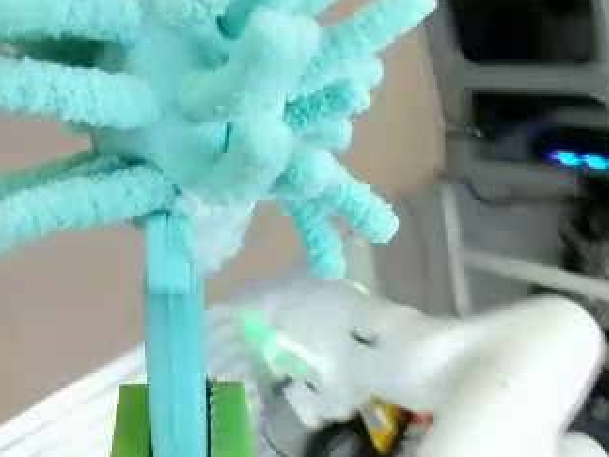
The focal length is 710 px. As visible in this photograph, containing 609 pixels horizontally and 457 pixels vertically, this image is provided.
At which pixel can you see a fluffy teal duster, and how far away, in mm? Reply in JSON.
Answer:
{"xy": [165, 34], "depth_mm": 107}

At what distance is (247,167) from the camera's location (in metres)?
0.108

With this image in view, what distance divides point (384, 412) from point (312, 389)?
13.5 cm

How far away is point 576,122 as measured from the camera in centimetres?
228.7

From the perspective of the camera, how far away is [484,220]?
7.956ft

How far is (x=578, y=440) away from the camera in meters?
0.729

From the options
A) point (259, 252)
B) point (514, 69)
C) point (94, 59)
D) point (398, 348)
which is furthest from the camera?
point (514, 69)

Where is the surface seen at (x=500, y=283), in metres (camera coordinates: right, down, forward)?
(0.718, 0.192, 2.530)

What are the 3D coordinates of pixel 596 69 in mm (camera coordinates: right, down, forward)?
(724, -385, 1625)

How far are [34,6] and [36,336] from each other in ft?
1.803

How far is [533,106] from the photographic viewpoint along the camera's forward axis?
2.191 m

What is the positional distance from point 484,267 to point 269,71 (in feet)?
7.439

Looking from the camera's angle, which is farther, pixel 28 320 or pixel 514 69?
pixel 514 69

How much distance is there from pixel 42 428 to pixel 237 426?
0.717m

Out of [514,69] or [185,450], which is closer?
[185,450]

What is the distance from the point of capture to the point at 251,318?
91.1 cm

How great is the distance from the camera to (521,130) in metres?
2.176

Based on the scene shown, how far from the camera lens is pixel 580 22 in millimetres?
2247
